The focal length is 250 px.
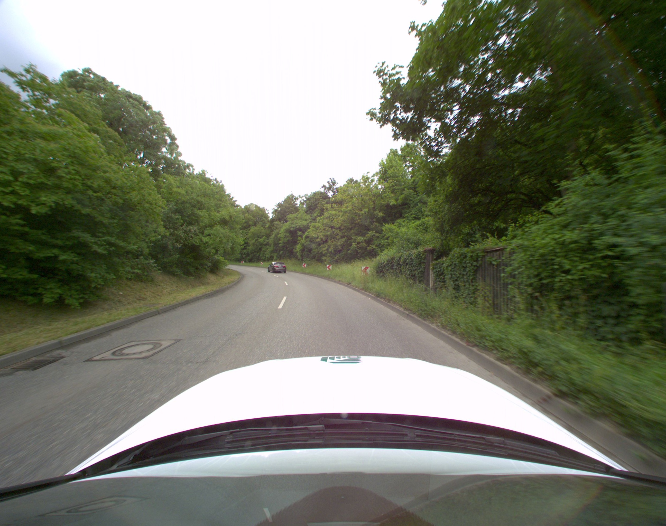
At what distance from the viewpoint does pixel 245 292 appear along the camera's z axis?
13.3m

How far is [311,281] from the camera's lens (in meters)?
20.1

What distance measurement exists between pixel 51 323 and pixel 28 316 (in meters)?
0.43

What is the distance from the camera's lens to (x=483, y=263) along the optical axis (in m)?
5.99

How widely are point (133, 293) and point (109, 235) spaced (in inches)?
127

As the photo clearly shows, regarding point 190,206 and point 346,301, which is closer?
point 346,301

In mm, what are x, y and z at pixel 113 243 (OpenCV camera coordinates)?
(-7223, -575, 8032)

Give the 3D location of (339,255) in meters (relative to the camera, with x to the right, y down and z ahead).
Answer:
(0.21, -0.66, 28.94)

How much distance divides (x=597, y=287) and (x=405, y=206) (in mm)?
21883

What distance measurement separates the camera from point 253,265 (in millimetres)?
53440

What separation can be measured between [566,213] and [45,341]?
911 cm

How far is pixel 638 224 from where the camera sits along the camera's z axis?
8.71ft

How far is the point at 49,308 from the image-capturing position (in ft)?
20.7

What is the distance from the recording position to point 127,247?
25.1ft

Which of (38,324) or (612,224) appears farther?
(38,324)

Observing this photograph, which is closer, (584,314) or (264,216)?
(584,314)

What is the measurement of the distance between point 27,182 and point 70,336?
320cm

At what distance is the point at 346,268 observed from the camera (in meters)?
19.2

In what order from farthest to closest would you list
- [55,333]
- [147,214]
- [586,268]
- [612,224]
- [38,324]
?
[147,214] > [38,324] > [55,333] > [586,268] > [612,224]

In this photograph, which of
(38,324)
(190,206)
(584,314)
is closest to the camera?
(584,314)

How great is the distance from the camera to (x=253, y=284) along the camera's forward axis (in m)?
17.7

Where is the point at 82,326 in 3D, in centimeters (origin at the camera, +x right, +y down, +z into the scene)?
(-567, 143, 553)

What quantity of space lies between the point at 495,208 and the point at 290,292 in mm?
9663
